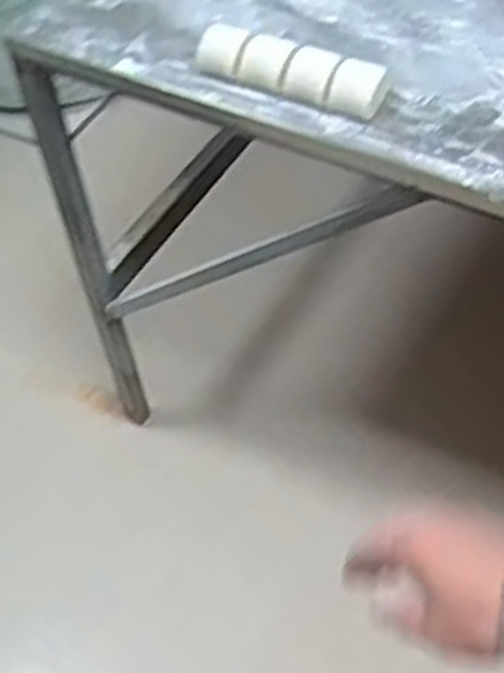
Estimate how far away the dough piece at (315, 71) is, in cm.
91.8
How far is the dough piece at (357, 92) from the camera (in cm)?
90.1
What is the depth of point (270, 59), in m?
0.922
